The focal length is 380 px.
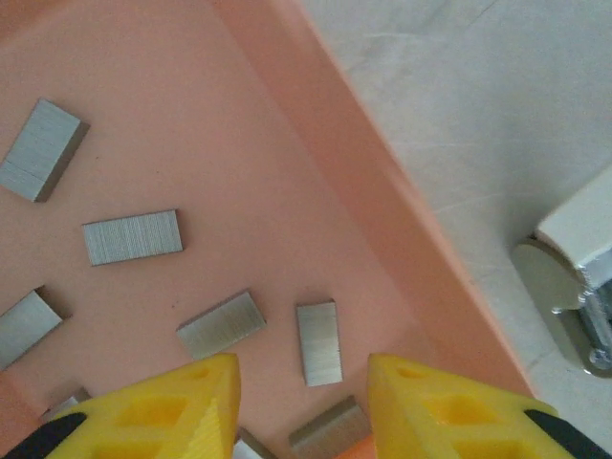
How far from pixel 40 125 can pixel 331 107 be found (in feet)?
0.267

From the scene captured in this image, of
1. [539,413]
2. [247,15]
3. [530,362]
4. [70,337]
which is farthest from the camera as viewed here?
[530,362]

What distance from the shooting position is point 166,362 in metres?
0.119

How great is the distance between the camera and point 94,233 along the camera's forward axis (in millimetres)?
108

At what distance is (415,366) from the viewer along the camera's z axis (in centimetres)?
8.0

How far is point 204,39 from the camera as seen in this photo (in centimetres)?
11.3

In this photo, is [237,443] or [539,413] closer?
[539,413]

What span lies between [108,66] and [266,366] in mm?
105

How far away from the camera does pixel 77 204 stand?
0.113 meters

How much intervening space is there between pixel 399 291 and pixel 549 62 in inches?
3.67

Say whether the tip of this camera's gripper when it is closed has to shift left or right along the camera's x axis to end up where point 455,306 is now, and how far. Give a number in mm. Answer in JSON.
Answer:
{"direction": "right", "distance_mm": 39}

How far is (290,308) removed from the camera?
0.122 m

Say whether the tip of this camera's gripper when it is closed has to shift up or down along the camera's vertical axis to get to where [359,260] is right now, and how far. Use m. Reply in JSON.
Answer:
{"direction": "up", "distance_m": 0.025}

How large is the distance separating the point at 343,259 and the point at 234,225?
1.45 inches

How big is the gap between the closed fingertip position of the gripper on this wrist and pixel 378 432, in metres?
0.022

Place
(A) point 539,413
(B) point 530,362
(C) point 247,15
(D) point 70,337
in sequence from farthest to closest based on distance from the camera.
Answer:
1. (B) point 530,362
2. (D) point 70,337
3. (C) point 247,15
4. (A) point 539,413

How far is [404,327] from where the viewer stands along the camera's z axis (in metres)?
0.128

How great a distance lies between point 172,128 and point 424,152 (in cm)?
8.1

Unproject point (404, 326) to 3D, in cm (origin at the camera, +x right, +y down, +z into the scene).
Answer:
(3.5, 3.3, 12.8)

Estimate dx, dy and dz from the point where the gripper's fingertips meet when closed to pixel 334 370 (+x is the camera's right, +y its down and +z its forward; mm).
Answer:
(10, 10, 28)

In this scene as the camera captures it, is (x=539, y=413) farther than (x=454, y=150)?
No

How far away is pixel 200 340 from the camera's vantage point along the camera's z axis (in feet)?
0.376

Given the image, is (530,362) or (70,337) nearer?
(70,337)

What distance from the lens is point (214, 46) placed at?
11.3 cm

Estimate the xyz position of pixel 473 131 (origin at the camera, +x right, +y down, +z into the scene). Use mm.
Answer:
(58, -34, 126)

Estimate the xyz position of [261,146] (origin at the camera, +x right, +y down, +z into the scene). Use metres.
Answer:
(-0.012, -0.026, 0.118)
